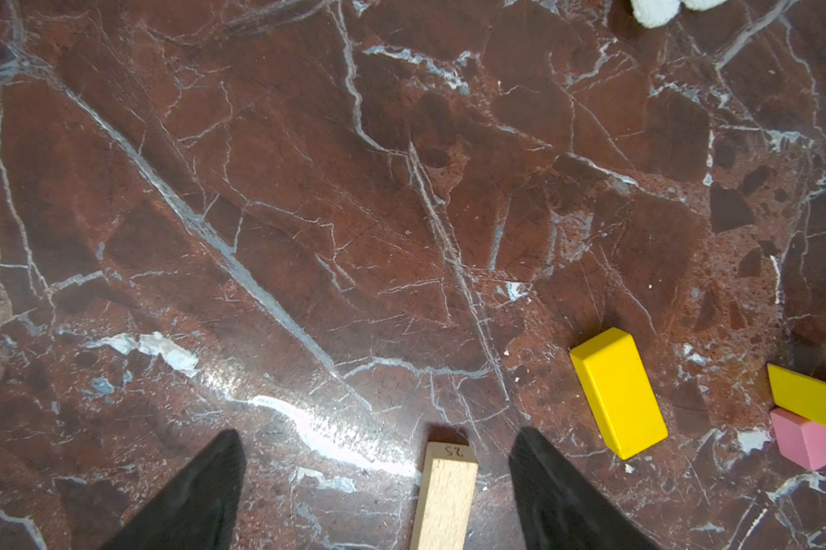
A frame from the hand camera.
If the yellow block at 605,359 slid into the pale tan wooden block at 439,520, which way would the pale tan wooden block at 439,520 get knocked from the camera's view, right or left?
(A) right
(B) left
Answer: (B)
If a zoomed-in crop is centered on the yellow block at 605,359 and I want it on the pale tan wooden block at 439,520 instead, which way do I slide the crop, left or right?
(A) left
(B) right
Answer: (A)
